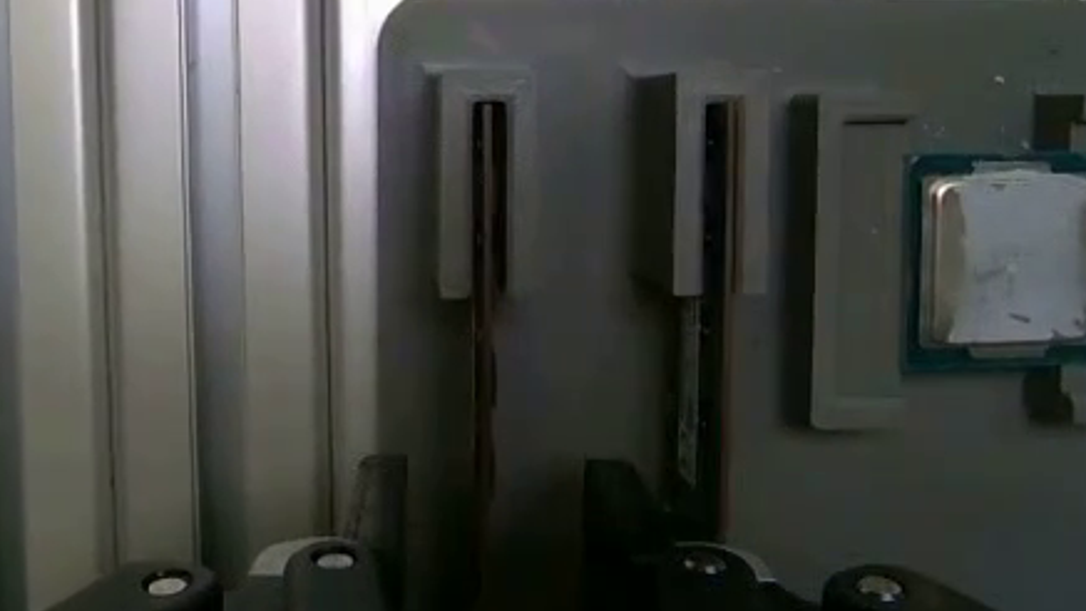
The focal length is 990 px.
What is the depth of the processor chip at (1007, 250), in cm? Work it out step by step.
Actual size: about 3.5 cm
Opposite edges: (1006, 362), (1009, 158)
Size in pixels = sqrt((1009 - 1006)^2 + (362 - 158)^2) = 204 px
Distance from the camera = focal length * actual size / size in pixels = 990 * 3.5 / 204 = 17.0 cm
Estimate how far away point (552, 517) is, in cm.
17.2
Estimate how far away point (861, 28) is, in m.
0.171
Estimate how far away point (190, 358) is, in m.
0.176
